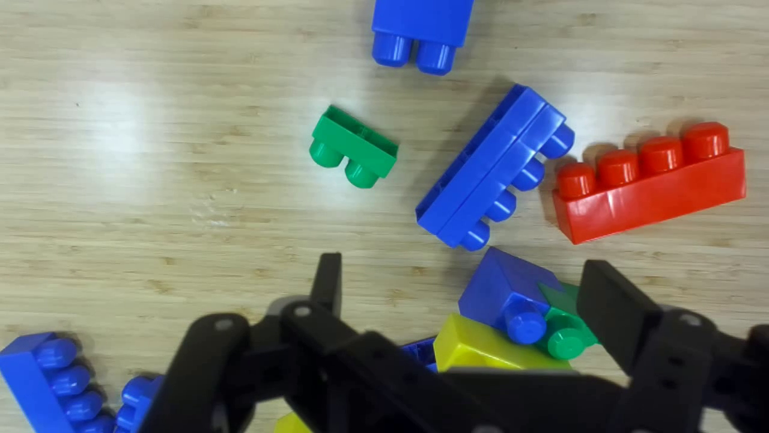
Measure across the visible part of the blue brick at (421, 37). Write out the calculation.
Actual span ~ 6.1 cm
Edges: (374, 37), (465, 37)
Span in the image = 465 - 374 = 91 px
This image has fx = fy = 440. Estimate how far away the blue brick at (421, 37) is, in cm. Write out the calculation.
Distance from the camera = focal length * actual span / span in the image = 440 * 6.1 / 91 = 29.5 cm
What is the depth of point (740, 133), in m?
0.345
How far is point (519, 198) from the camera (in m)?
0.368
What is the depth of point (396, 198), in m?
0.370
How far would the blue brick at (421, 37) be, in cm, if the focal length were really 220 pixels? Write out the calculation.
Distance from the camera = focal length * actual span / span in the image = 220 * 6.1 / 91 = 14.7 cm
